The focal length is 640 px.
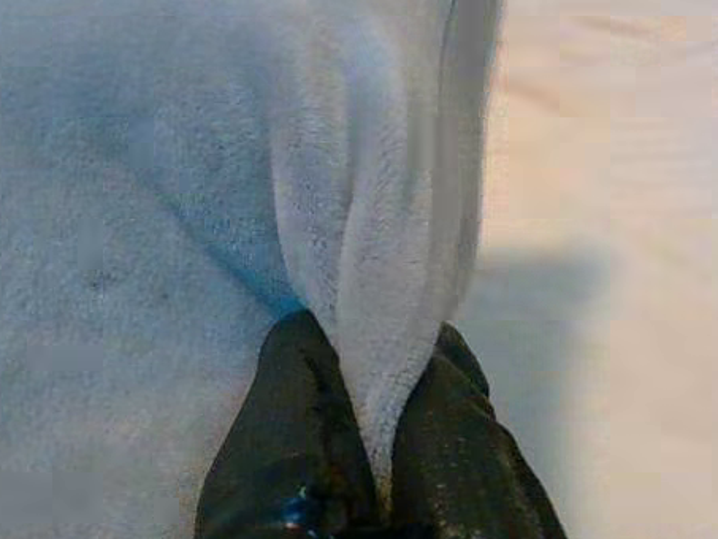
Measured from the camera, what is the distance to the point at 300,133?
0.090m

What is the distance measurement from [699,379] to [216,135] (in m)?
0.277

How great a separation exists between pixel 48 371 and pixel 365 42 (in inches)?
2.64

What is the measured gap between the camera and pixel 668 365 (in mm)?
309

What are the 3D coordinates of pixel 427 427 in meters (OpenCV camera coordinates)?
(0.007, 0.016, 0.066)

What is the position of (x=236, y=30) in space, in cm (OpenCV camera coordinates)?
(-1.9, -3.7, 9.8)

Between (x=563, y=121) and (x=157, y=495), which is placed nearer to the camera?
(x=157, y=495)

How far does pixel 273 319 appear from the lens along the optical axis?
94mm

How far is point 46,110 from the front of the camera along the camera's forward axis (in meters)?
0.098

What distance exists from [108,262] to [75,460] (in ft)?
0.098

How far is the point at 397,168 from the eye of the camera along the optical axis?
83 mm

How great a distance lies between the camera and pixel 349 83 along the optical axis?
3.57 inches

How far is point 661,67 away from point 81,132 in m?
0.530

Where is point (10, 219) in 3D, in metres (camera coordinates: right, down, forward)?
(-0.054, -0.008, 0.095)

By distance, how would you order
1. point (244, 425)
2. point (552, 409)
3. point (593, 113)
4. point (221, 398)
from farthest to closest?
point (593, 113) → point (552, 409) → point (221, 398) → point (244, 425)

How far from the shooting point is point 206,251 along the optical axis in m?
0.096

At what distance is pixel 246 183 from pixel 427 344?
0.038 meters

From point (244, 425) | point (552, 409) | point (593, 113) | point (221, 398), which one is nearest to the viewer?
point (244, 425)

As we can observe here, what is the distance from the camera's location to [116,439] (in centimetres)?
8.6

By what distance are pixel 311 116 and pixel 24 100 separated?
48 mm

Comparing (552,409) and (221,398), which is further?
(552,409)

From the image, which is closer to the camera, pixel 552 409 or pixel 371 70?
pixel 371 70

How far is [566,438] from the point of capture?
11.52 inches
